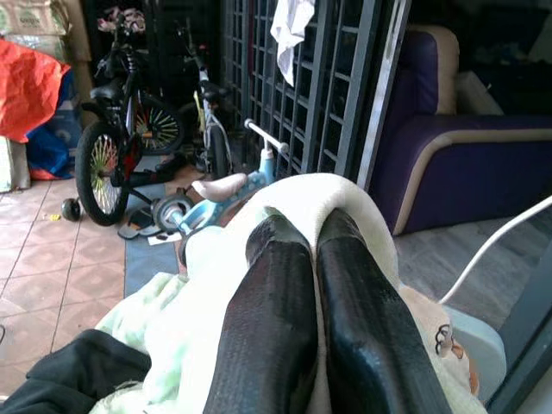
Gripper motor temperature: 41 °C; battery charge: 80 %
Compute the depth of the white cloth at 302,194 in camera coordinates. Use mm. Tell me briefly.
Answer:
Along the camera's viewing axis, the white cloth at 302,194 is 95 mm out.
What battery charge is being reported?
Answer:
80 %
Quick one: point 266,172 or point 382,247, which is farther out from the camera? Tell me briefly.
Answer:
Between point 382,247 and point 266,172, the one lying at greater depth is point 266,172.
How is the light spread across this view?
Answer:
Uneven: bright on the left, dim on the right.
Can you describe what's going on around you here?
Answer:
Your two dark gripper fingers point forward over a bundle of pale cloth. Past it, bikes and a light blue ride-on toy stand on a tiled floor beside a dark metal grille. To the right is a purple armchair with beige trim on a grey floor.
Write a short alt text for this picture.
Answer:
Two dark gripper fingers reach over pale cloth, with children's bikes and a purple armchair beyond.
